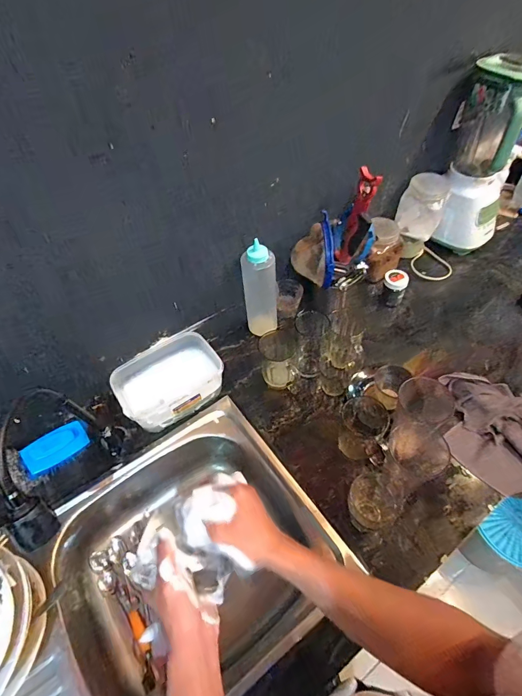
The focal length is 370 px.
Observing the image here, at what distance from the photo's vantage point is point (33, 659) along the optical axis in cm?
48.2

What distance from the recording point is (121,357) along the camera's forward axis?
0.725 m

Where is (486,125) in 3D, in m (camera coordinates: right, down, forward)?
(0.491, -0.483, 0.806)

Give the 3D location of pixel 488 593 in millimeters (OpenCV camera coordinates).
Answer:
(814, 880, 1290)

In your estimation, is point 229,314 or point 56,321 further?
point 229,314

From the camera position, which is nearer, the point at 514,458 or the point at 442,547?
the point at 442,547

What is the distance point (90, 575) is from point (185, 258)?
596 millimetres

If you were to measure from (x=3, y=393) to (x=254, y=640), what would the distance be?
55.4 cm

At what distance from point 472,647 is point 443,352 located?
581 mm

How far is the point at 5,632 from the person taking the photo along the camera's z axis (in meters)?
0.451

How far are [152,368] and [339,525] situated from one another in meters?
0.457

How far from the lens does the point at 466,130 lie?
0.845 m

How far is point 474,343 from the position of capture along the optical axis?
795 millimetres

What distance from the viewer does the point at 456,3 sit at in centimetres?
71.8

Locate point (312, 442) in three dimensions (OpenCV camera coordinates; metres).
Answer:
(0.098, 0.180, 0.692)

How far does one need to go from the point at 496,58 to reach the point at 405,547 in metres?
0.943

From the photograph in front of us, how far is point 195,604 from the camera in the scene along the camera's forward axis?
1.313 feet

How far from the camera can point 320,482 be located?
645 mm

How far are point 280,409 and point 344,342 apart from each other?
0.635 feet

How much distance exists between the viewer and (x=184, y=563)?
421 millimetres

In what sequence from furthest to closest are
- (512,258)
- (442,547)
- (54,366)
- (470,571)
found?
(470,571) > (512,258) > (54,366) > (442,547)

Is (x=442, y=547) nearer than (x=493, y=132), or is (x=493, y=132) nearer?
(x=442, y=547)

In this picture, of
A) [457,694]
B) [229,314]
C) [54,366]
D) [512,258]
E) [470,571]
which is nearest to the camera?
[457,694]
